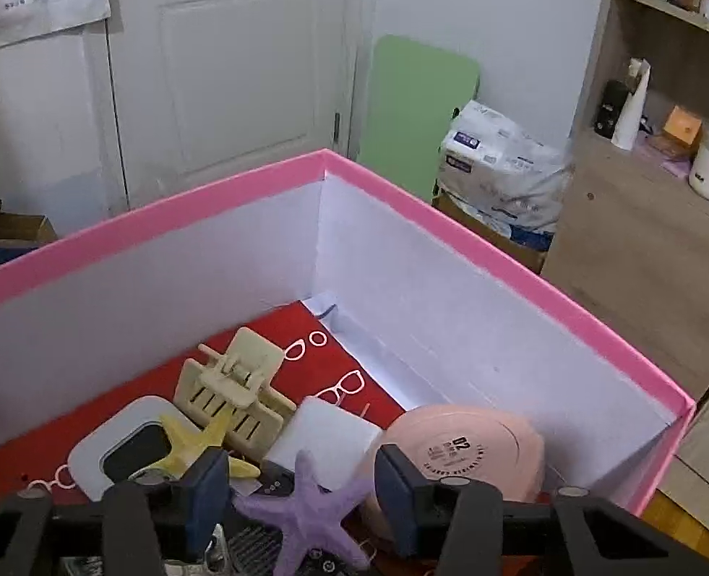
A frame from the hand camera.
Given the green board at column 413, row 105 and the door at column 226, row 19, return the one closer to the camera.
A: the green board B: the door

B

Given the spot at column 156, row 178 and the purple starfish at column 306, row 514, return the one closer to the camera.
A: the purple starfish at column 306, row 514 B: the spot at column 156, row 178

A

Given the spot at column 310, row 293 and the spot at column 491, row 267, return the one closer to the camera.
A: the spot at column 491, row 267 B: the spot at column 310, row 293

A

